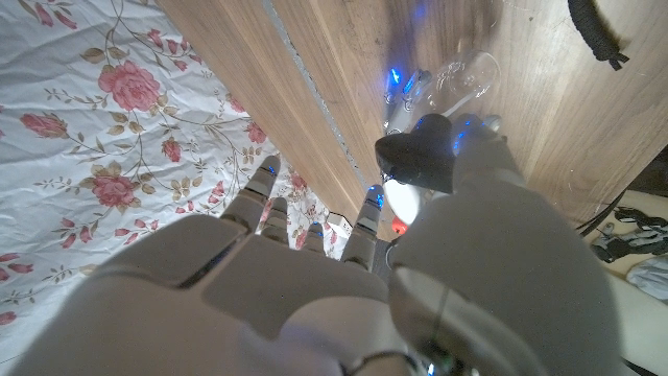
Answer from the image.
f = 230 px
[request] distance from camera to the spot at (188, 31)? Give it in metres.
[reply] approx. 0.449 m
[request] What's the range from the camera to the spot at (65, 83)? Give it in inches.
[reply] approx. 14.1 in
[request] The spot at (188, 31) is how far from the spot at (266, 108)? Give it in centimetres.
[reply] approx. 18.6 cm
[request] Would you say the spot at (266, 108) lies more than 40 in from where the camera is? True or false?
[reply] false
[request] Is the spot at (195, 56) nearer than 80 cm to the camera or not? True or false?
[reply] true
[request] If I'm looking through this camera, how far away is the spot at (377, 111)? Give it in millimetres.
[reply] approx. 411 mm
